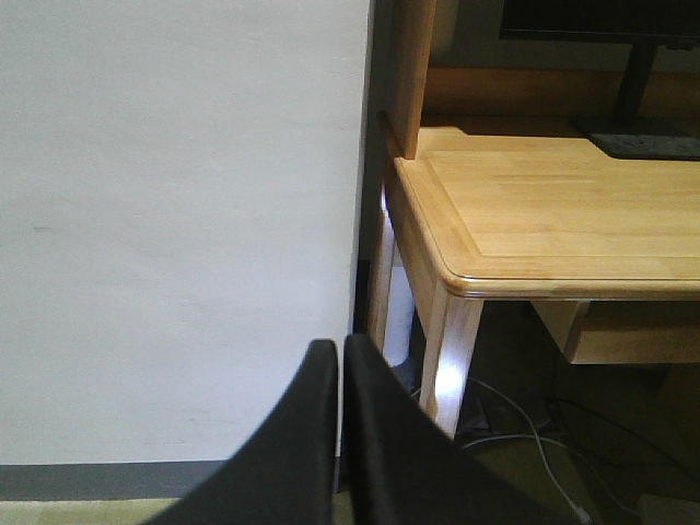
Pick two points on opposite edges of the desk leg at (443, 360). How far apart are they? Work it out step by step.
Real span ≈ 4.9 cm
Edge pixels: (424, 356), (468, 366)
Apparent span = √((468 - 424)² + (366 - 356)²) = 45 px
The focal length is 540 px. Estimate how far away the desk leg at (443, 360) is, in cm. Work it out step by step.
Distance from the camera = focal length × real span / apparent span = 540 × 4.9 / 45 = 58.8 cm
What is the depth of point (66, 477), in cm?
99.9
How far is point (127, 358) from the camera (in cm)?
88.4
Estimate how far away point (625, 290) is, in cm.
51.6
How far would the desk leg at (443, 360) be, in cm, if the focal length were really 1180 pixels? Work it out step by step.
Distance from the camera = focal length × real span / apparent span = 1180 × 4.9 / 45 = 128.5 cm
